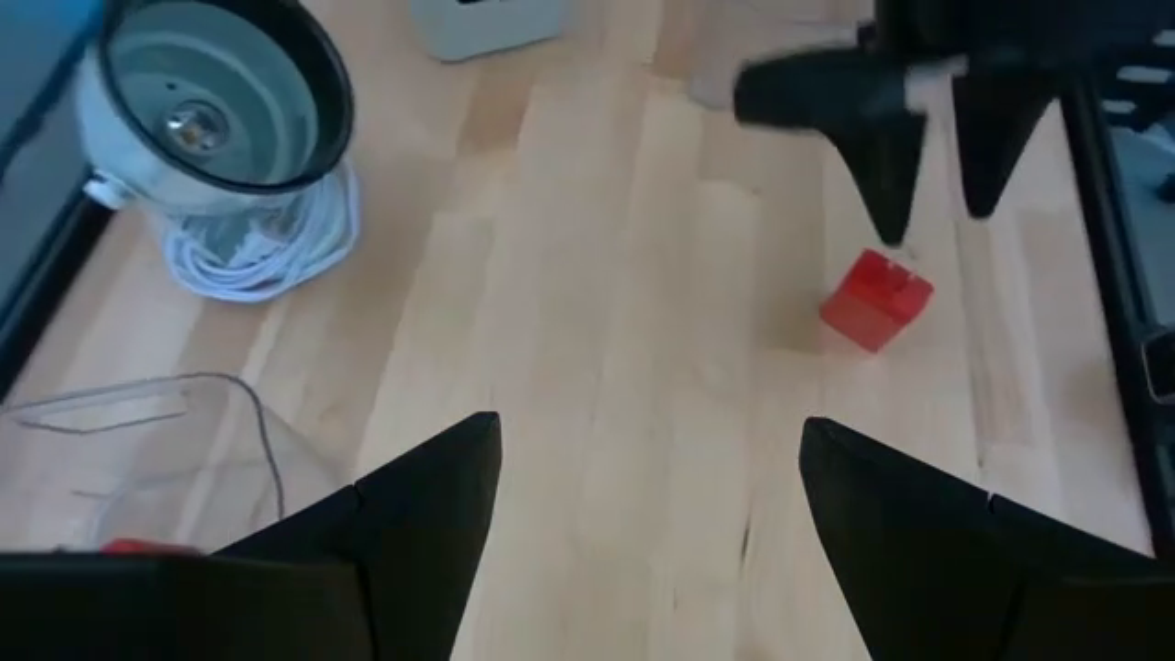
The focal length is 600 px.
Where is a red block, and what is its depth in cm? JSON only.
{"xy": [874, 305], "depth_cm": 35.1}
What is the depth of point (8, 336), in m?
0.38
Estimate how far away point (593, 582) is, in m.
0.33
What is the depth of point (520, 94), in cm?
48.3
